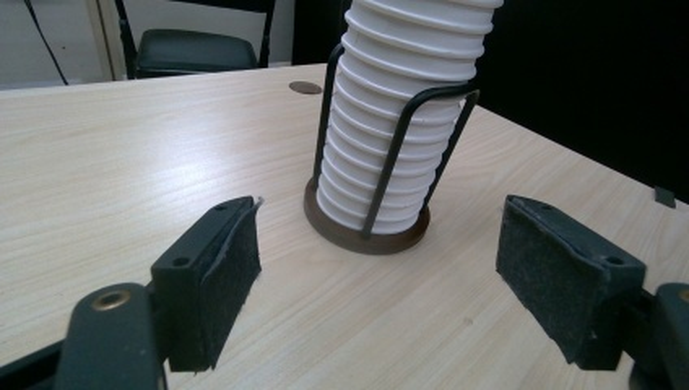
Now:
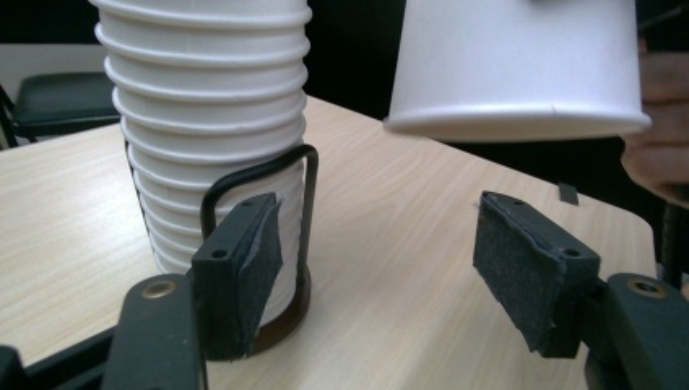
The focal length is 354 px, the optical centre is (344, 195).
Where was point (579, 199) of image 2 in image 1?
[676, 203]
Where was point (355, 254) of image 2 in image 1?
[460, 203]
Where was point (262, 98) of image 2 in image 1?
[469, 32]
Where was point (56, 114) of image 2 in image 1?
[170, 64]
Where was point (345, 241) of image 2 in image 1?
[451, 192]
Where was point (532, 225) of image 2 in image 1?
on the gripper
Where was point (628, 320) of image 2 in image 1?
on the gripper
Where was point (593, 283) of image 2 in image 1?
on the gripper
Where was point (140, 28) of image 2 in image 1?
out of view
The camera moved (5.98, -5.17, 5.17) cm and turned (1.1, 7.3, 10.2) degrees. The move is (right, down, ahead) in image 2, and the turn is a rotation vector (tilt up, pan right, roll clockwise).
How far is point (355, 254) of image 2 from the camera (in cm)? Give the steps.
Match in image 1: (460, 203)
Lens distortion: small
Without the rotation = (460, 203) rotated by (-1.1, -7.3, -10.2) degrees = (412, 193)
Disparity in y = 193 - 254 = -61 px
Pixels from centre = 193 - 195 = -2 px
Depth = (focal length * move down - pixels from centre * move ahead) / disparity = (354 * (-5.17) - (-2) * 5.17) / (-61) = (-1830.18 - (-10.34)) / (-61) = -1819.84 / (-61) = 29.8 cm
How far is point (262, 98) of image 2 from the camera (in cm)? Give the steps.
Match in image 1: (469, 32)
Lens distortion: small
Without the rotation = (469, 32) rotated by (-1.1, -7.3, -10.2) degrees = (391, 30)
Disparity in x = 391 - 262 = 129 px
Pixels from centre = 391 - 344 = 47 px
Depth = (focal length * move right - pixels from centre * move ahead) / disparity = (354 * 5.98 - 47 * 5.17) / 129 = (2116.92 - 242.99) / 129 = 1873.93 / 129 = 14.5 cm
